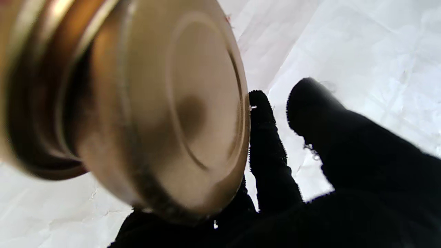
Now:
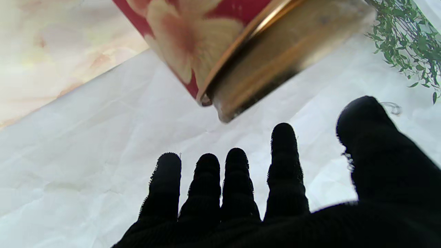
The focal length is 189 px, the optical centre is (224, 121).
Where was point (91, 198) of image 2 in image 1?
[93, 222]
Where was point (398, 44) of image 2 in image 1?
out of view
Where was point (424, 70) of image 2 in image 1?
out of view
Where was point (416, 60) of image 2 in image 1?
out of view
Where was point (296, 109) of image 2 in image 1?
[279, 56]
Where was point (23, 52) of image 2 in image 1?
out of view
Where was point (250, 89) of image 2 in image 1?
moved
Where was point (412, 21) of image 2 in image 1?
out of view
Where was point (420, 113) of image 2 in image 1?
[428, 12]
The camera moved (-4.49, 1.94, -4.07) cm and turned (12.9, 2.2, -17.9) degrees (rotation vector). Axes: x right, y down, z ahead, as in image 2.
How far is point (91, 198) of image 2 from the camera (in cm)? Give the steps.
Match in image 1: (93, 222)
Lens distortion: small
Without the rotation = (93, 222) rotated by (-12.9, -2.2, 17.9) degrees = (26, 231)
Parallax in x = 26 - 91 = -65 px
Pixels from centre = 26 - 224 = -198 px
Depth = (focal length * move right - pixels from centre * move ahead) / parallax = (189 * (-4.49) - (-198) * (-4.07)) / (-65) = (-848.61 - 805.86) / (-65) = -1654.47 / (-65) = 25.5 cm
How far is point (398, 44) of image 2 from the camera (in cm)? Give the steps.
Match in image 1: out of view, so can't triangulate
Depth: about 48.4 cm
